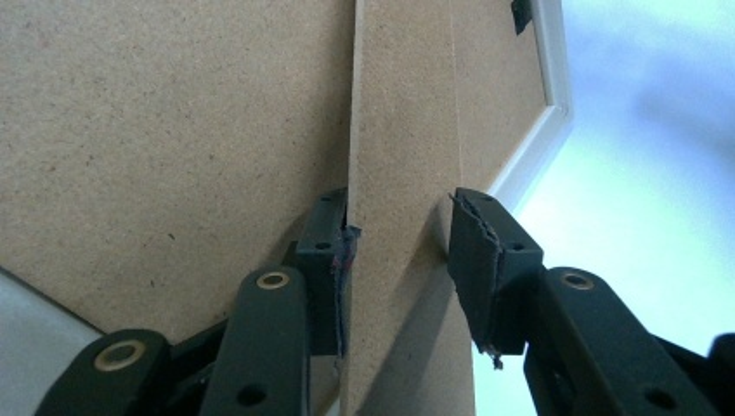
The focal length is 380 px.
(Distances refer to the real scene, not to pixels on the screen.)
How far do you reckon the spot at pixel (52, 279) is from the spot at pixel (498, 305)? -> 0.09 metres
Find the depth of the spot at pixel (170, 269). -> 0.10 metres
Depth of the spot at pixel (52, 279) from the viewer? -> 0.08 metres
